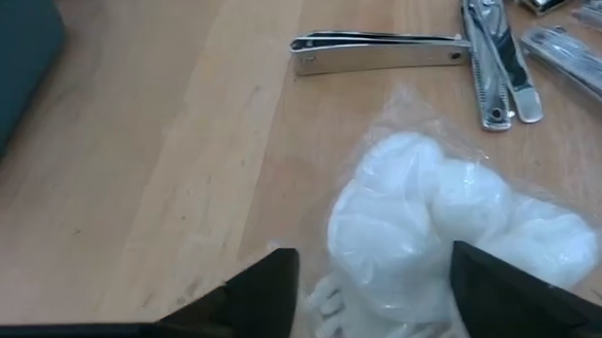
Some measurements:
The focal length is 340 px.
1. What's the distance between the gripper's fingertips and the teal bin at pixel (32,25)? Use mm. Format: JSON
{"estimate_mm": 182}
